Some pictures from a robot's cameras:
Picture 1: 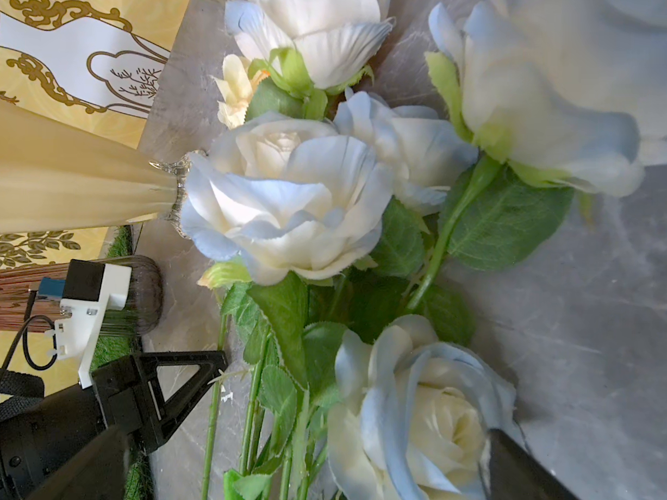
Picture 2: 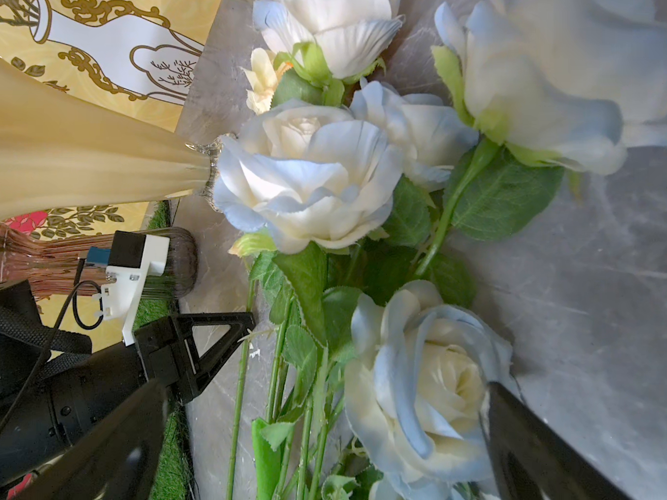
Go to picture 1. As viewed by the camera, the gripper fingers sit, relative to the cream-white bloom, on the left.
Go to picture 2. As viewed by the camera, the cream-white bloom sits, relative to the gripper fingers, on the right.
